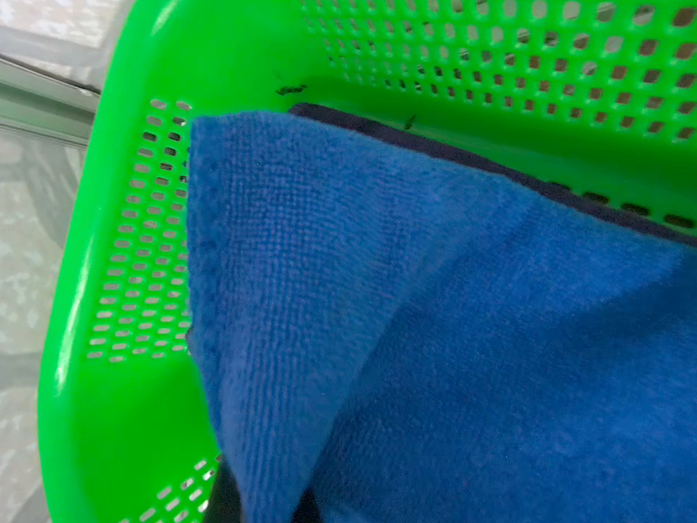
point (63,348) distance to camera: 17.0 cm
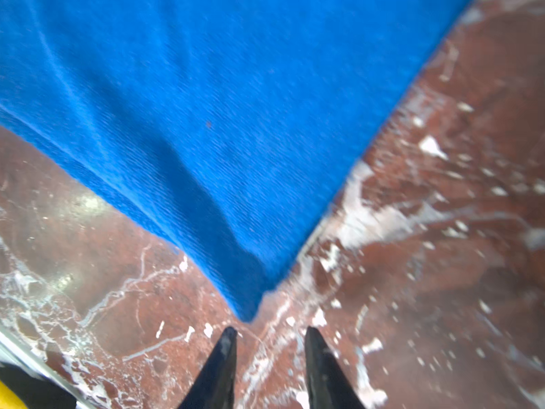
point (432,71) distance to camera: 8.2 cm
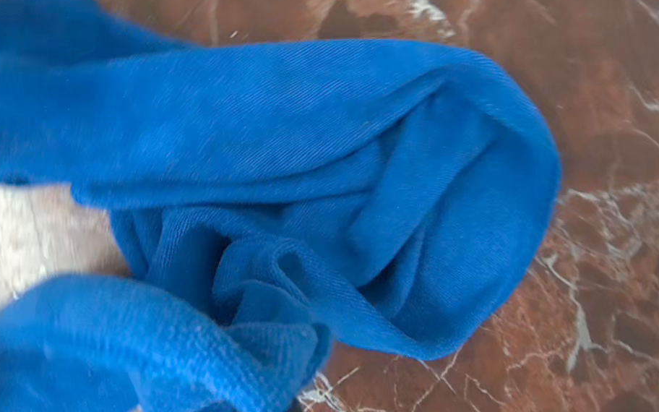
point (466,83) distance to camera: 24.7 cm
